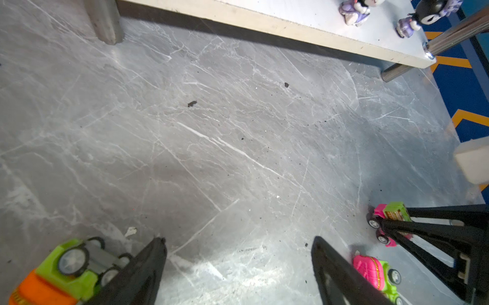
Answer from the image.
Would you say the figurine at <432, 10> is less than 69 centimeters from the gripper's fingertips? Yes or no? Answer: yes
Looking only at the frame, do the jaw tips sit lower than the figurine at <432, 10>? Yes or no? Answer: yes
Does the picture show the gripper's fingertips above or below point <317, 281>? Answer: above
